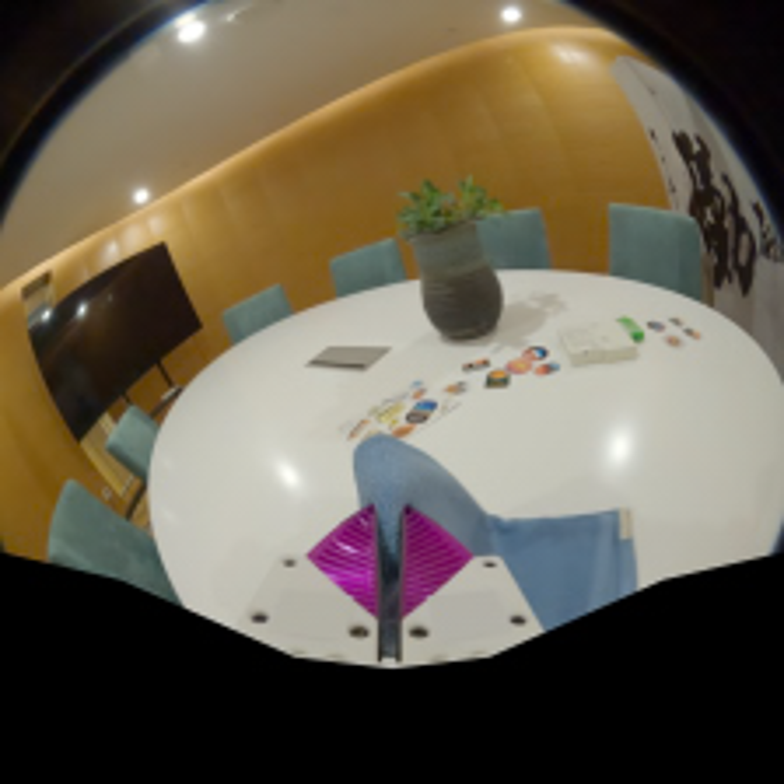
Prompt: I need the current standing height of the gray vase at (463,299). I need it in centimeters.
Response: 25.5 cm.

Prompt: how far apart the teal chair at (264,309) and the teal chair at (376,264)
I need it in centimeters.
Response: 83.3 cm.

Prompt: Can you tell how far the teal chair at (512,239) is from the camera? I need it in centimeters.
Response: 133.7 cm.

